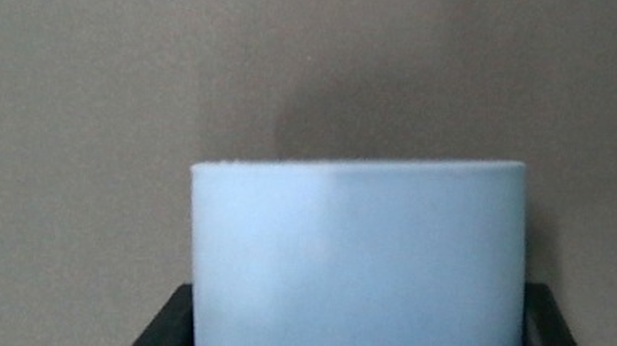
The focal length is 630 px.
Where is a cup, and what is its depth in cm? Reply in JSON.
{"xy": [361, 282], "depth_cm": 10.8}
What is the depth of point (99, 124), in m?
0.185
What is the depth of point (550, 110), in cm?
18.7
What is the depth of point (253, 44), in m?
0.188
